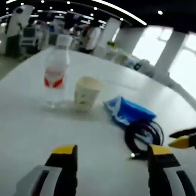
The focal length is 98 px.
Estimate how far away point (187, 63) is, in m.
1.928
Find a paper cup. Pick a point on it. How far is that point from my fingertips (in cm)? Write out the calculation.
Where the fingertips would meet: at (109, 143), depth ≈ 12.4 cm
Paper cup: at (87, 93), depth ≈ 21.3 cm
Ahead = object depth - fingertip depth = 21.3 - 12.4 = 8.9 cm
Right of the fingertips ≈ -5.3 cm
Down from the fingertips ≈ -7.9 cm
Total distance = √(ahead² + right² + down²) = √(8.9² + (-5.3)² + (-7.9)²) = 13.0 cm
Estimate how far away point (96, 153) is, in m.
0.180
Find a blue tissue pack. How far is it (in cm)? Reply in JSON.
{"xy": [128, 110], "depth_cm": 28.6}
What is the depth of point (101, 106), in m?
0.308
